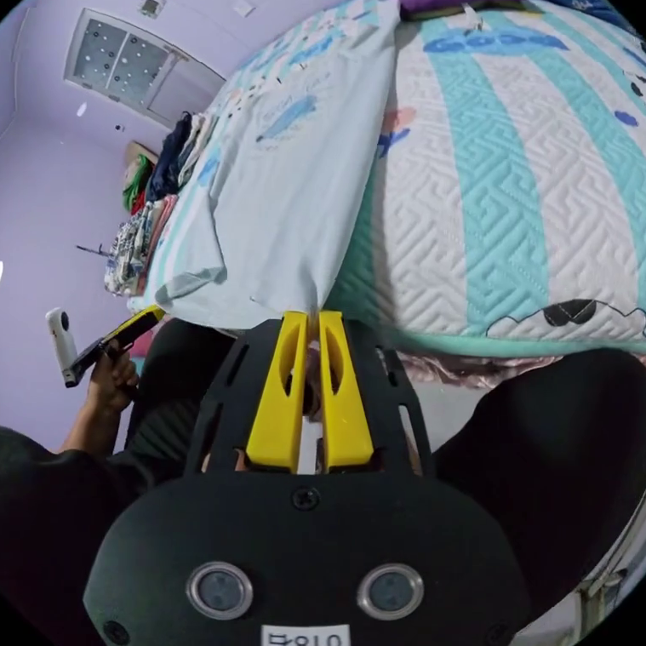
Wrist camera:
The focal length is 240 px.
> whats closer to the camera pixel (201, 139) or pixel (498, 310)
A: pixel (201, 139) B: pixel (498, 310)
B
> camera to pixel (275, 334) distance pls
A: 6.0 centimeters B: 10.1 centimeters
B
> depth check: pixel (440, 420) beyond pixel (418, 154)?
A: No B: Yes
B
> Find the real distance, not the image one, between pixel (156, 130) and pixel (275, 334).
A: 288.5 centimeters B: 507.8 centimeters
A
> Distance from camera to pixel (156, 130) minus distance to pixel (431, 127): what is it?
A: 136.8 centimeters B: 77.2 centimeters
A
